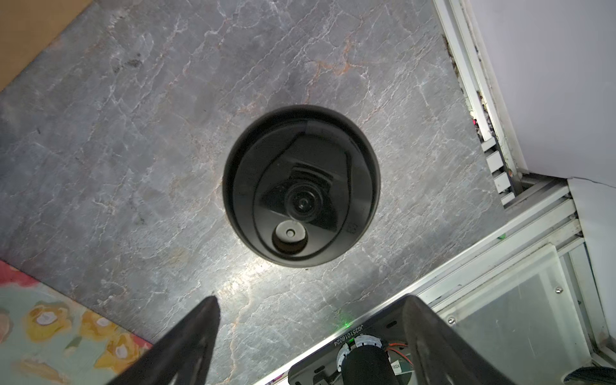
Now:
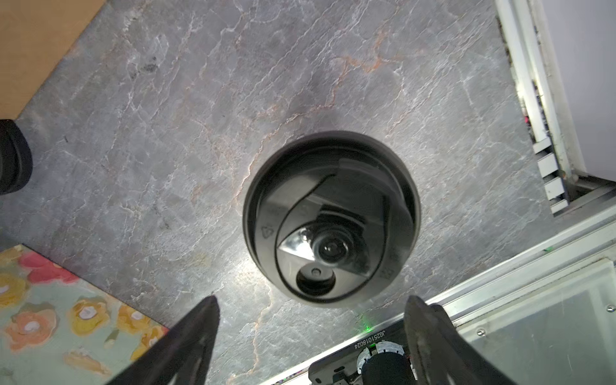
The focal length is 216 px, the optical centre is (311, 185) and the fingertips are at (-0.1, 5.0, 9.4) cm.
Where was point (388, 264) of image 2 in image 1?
[352, 218]
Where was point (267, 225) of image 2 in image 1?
[244, 183]
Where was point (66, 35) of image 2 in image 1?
[49, 28]
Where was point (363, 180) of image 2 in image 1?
[327, 137]
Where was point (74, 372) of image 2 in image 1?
[28, 380]
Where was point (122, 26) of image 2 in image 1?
[108, 23]
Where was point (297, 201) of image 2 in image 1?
[272, 160]
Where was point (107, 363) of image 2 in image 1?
[66, 371]
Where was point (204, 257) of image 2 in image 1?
[181, 254]
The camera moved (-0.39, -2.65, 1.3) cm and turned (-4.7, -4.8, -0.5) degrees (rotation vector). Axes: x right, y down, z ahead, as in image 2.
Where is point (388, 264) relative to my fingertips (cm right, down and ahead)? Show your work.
Match in image 1: (352, 218)
Lens distortion: small
Without the rotation = (352, 218) rotated by (4.7, 4.8, 0.5) degrees = (370, 201)
Parallax in y = 201 - 264 = -63 px
Pixels from centre = 201 - 185 = 16 px
Depth = (focal length · move down - pixels from centre · move ahead) / parallax = (216 · (-2.65) - 16 · 1.3) / (-63) = (-572.4 - 20.8) / (-63) = -593.2 / (-63) = 9.4 cm
Right of the camera ≈ 3.4 cm
Down from the camera ≈ 3.2 cm
Offset = (right, down, depth) - fingertips = (3.4, 3.2, 9.4) - (-0.1, 5.0, 9.4) = (3.5, -1.8, 0.0) cm
Would the fingertips close on that exact spot? maybe
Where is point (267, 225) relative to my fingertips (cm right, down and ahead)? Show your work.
Match in image 1: (244, 183)
Lens distortion: small
Without the rotation = (244, 183) rotated by (4.7, 4.8, 0.5) degrees = (263, 165)
Parallax in y = 165 - 225 = -60 px
Pixels from centre = 165 - 185 = -20 px
Depth = (focal length · move down - pixels from centre · move ahead) / parallax = (216 · (-2.65) - (-20) · 1.3) / (-60) = (-572.4 - (-26)) / (-60) = -546.4 / (-60) = 9.1 cm
Right of the camera = (x - centre x) · depth / focal length = (267 - 311) · 9.1 / 216 = -1.9 cm
Down from the camera = (y - centre y) · depth / focal length = (225 - 185) · 9.1 / 216 = 1.7 cm
Offset = (right, down, depth) - fingertips = (-1.9, 1.7, 9.1) - (-0.1, 5.0, 9.4) = (-1.8, -3.3, -0.3) cm
Would the fingertips close on that exact spot? no
